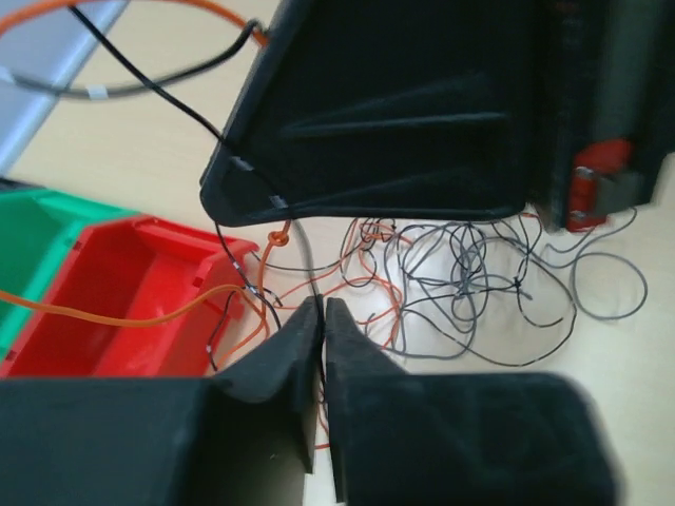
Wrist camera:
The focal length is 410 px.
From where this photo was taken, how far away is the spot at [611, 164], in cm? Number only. 7
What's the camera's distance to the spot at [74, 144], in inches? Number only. 19
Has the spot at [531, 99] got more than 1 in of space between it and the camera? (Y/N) Y
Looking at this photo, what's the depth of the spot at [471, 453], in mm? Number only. 30
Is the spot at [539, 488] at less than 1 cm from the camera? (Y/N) N
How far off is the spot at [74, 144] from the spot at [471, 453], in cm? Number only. 57
